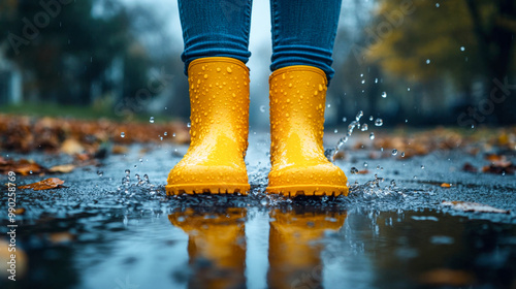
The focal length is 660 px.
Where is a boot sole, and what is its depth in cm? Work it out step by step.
Position in the image: (207, 189)
Edge pixels: (166, 189), (250, 188)
Size in pixels = sqrt((250 - 166)^2 + (189 - 188)^2) = 84 px
Physical size: about 10.9 cm
Depth = focal length * physical size / size in pixels = 660 * 10.9 / 84 = 85.6 cm
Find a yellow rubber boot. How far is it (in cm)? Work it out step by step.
Position in the image: (215, 129)
Edge pixels: (207, 192), (224, 57)
Size in pixels = sqrt((224 - 207)^2 + (192 - 57)^2) = 136 px
Physical size: about 19.9 cm
Depth = focal length * physical size / size in pixels = 660 * 19.9 / 136 = 96.6 cm
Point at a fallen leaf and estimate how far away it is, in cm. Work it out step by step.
Position in the image: (474, 206)
Edge pixels: (441, 203), (510, 212)
Size in pixels = sqrt((510 - 441)^2 + (212 - 203)^2) = 70 px
Physical size: about 8.5 cm
Depth = focal length * physical size / size in pixels = 660 * 8.5 / 70 = 80.1 cm
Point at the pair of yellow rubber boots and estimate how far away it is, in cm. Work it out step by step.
Position in the image: (232, 133)
Edge pixels: (191, 123), (321, 141)
Size in pixels = sqrt((321 - 191)^2 + (141 - 123)^2) = 131 px
Physical size: about 19.2 cm
Depth = focal length * physical size / size in pixels = 660 * 19.2 / 131 = 96.7 cm
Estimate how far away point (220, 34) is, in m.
0.960
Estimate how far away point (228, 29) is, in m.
0.962
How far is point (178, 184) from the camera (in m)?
0.864
